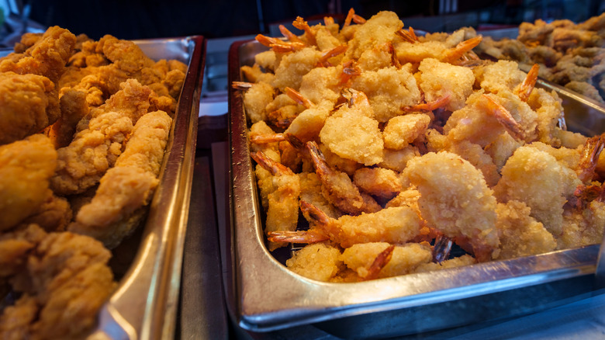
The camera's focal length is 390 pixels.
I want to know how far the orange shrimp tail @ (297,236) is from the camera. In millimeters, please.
277 millimeters.

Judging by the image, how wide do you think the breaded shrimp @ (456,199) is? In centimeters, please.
4.5 centimeters.

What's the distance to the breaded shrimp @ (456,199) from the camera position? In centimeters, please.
25.2 centimeters.

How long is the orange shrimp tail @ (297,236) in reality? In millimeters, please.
43 millimeters.

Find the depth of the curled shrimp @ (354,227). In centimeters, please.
26.8 centimeters.

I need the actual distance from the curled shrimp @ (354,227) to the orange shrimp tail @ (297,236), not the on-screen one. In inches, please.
1.6 inches.

